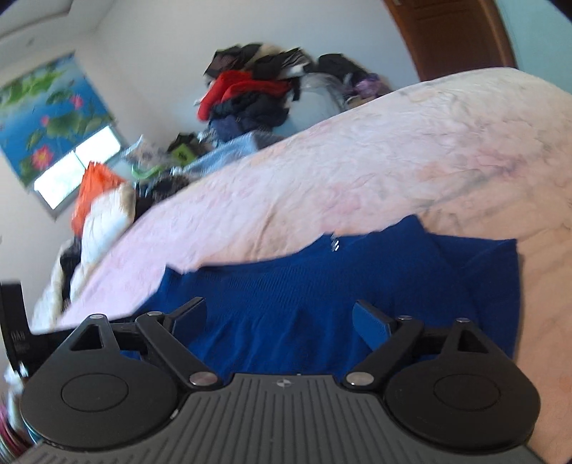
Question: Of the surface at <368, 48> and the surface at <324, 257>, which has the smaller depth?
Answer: Between the surface at <368, 48> and the surface at <324, 257>, the one closer to the camera is the surface at <324, 257>.

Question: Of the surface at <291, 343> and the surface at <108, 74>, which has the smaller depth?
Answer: Between the surface at <291, 343> and the surface at <108, 74>, the one closer to the camera is the surface at <291, 343>.

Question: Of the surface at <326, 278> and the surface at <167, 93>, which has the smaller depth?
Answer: Between the surface at <326, 278> and the surface at <167, 93>, the one closer to the camera is the surface at <326, 278>.

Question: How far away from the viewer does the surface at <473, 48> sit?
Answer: Looking through the camera, the surface at <473, 48> is about 4.2 feet away.

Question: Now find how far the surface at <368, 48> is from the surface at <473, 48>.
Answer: Going straight from the surface at <473, 48> to the surface at <368, 48> covers 3.0 feet.

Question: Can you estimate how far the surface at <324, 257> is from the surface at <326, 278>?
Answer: In the real scene, the surface at <326, 278> and the surface at <324, 257> are separated by 0.1 feet, point to point.

